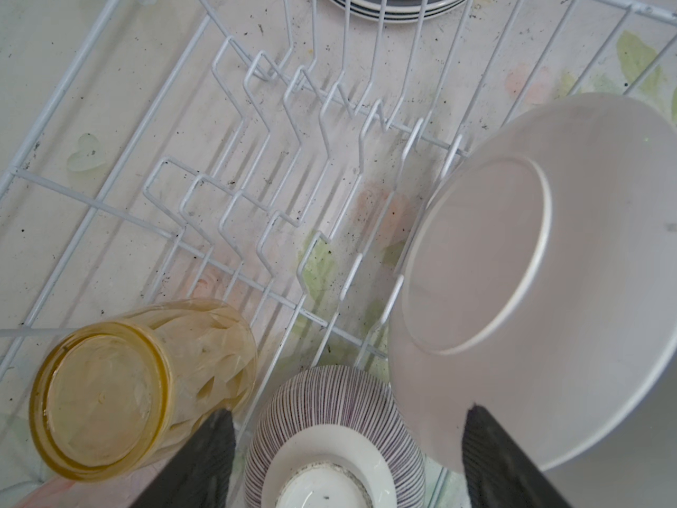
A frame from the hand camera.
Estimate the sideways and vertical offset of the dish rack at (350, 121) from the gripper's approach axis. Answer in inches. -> right 0.2 inches, then up 1.1 inches
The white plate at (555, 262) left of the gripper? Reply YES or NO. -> NO
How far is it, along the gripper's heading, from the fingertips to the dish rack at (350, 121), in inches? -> 9.4 inches
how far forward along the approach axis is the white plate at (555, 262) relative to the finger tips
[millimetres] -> 48 millimetres
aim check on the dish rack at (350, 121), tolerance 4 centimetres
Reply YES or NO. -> YES
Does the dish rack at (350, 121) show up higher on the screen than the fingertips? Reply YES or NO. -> YES
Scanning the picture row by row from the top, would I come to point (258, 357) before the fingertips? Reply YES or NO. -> YES
